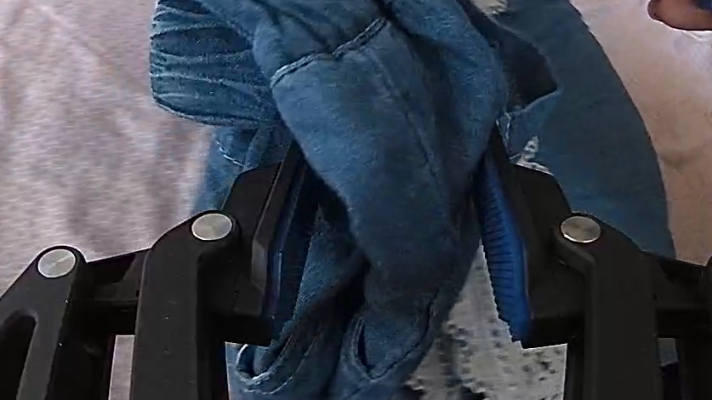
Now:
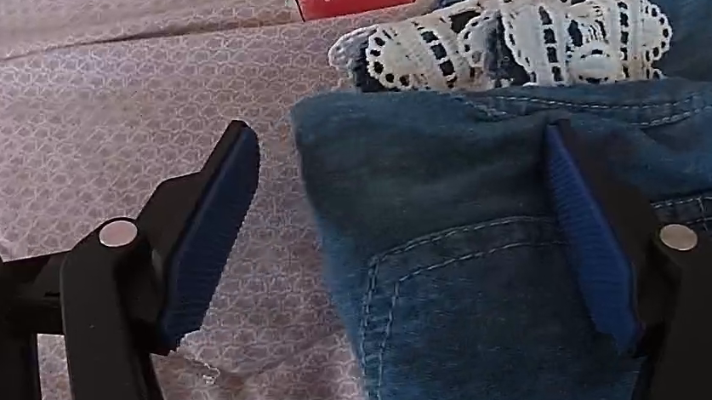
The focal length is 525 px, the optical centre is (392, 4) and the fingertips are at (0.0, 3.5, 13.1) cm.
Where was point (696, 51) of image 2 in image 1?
[523, 27]
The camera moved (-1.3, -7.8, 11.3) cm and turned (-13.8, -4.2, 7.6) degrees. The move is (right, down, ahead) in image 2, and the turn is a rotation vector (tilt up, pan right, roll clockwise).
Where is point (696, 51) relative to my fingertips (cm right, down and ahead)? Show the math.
In image 1: (523, 27)
Lens distortion: significant, but it mostly cancels in the depth
With the camera's turn undone = (523, 27) rotated by (13.8, 4.2, -7.6) degrees = (562, -123)
Parallax in y = -123 − 51 = -174 px
Pixels from centre = -123 − 4 = -127 px
Depth = (focal length × move down − pixels from centre × move ahead) ÷ parallax = (525 × (-7.8) − (-127) × 11.3) ÷ (-174) = (-4095 − (-1435.1)) ÷ (-174) = -2659.9 ÷ (-174) = 15.3 cm
Right of the camera ≈ 10.1 cm
Down from the camera ≈ 1.6 cm
From the fingertips = (right, down, depth) − fingertips = (10.1, 1.6, 15.3) − (0.0, 3.5, 13.1) = (10.1, -1.9, 2.2) cm
Would the fingertips close on that exact spot? no
